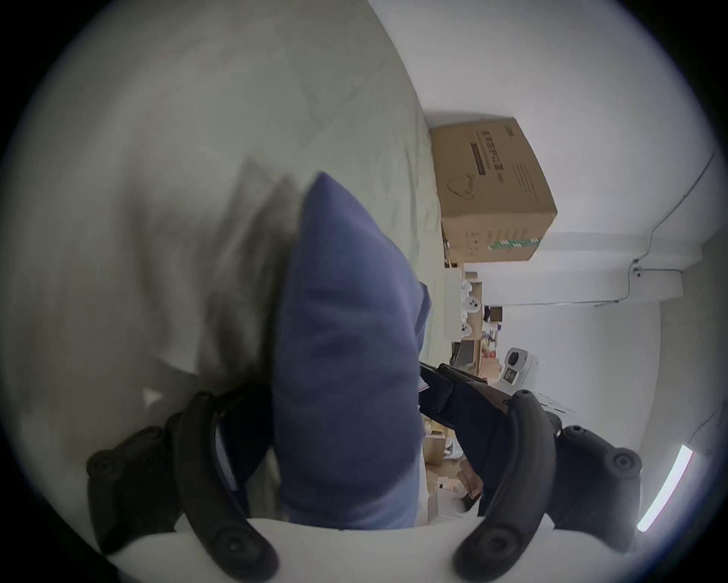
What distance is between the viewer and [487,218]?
2.386 feet

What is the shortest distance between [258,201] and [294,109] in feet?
0.220

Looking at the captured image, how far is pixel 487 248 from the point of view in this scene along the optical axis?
96.1 centimetres

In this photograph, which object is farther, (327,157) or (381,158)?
(381,158)

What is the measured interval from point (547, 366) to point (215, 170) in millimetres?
3480

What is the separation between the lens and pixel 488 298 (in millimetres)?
2657

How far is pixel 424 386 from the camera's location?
18.2cm

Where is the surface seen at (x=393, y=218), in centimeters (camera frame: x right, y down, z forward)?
(3.4, -8.4, 23.5)

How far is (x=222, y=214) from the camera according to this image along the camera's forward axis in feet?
0.208

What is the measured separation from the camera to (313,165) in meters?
0.109

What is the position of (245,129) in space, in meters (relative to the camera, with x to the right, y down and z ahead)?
(-0.051, -0.070, 0.066)

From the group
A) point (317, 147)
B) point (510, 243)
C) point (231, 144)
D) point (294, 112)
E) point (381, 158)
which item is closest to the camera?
point (231, 144)

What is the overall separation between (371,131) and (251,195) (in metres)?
0.177

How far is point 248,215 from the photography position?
0.074 m

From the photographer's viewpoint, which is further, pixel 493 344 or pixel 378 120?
pixel 493 344

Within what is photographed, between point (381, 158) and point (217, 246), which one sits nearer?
point (217, 246)

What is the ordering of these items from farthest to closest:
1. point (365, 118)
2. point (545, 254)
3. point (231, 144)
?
point (545, 254)
point (365, 118)
point (231, 144)

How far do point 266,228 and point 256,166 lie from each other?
2.8 cm

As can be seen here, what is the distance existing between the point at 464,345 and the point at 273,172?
2.535 m

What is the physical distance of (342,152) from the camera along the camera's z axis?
0.450ft

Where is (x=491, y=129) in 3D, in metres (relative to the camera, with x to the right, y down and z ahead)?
(0.634, -0.810, 0.745)

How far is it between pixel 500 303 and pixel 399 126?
2.941 meters

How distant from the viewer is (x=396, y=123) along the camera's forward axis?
28.1 centimetres
